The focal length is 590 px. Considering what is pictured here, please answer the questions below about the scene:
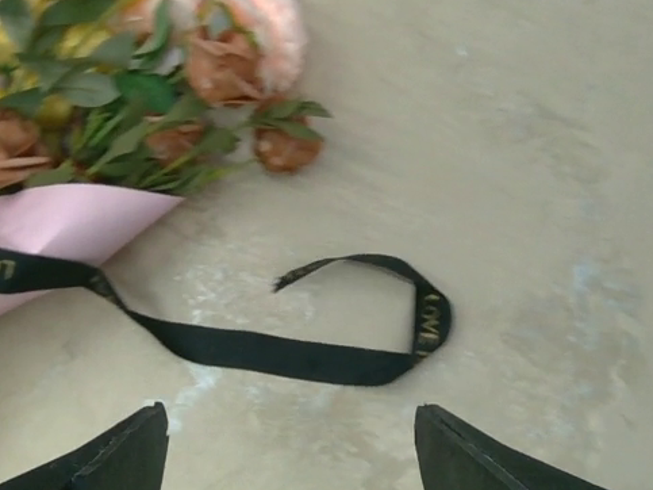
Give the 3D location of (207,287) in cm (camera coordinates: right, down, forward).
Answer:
(-7.9, 2.8, 38.3)

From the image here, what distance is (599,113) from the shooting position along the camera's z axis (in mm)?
411

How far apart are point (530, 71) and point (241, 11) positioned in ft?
0.662

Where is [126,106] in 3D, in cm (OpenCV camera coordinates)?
(-12.4, -8.5, 36.0)

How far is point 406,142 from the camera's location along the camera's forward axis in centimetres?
40.6

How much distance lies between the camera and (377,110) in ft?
1.350

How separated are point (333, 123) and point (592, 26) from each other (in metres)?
0.196

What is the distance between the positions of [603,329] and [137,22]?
352 millimetres

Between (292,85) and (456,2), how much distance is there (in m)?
0.132

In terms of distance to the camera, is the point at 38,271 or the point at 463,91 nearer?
the point at 38,271

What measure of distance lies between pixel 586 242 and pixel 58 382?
0.356 meters

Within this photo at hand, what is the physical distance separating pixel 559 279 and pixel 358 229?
13.3 centimetres

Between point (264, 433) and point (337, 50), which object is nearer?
point (264, 433)

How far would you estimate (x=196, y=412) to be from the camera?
365mm

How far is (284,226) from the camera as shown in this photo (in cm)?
39.3

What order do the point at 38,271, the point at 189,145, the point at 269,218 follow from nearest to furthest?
1. the point at 38,271
2. the point at 189,145
3. the point at 269,218

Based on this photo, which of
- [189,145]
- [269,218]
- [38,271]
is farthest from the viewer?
[269,218]

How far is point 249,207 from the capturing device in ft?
1.298

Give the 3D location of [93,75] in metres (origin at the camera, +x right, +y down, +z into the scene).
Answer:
(-0.143, -0.104, 0.359)

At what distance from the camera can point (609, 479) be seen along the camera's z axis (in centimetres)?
35.7

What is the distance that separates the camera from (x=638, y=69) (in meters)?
0.418

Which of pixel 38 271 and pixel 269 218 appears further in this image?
pixel 269 218

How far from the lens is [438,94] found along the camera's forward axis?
0.414 m
